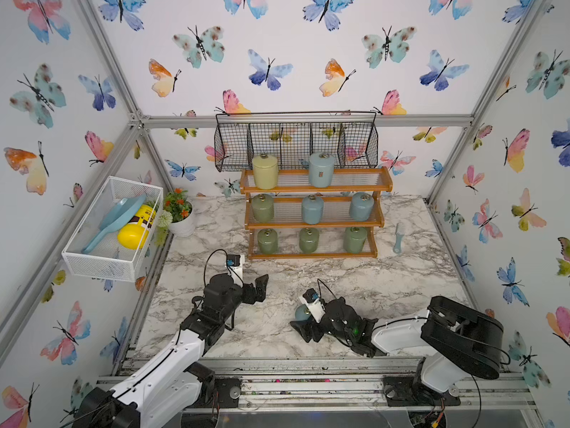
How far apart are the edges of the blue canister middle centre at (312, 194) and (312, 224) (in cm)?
10.5
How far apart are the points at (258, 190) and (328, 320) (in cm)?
44.6
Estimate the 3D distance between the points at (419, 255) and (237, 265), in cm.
72.1
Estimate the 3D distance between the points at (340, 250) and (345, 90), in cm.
57.4
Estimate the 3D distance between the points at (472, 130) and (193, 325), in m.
1.10
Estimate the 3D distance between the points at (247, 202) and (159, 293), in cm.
45.0
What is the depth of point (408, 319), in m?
0.55
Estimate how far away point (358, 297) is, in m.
0.94
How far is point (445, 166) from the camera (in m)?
1.12
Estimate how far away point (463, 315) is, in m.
0.49
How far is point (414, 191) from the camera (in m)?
1.24
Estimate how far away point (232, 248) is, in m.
1.07
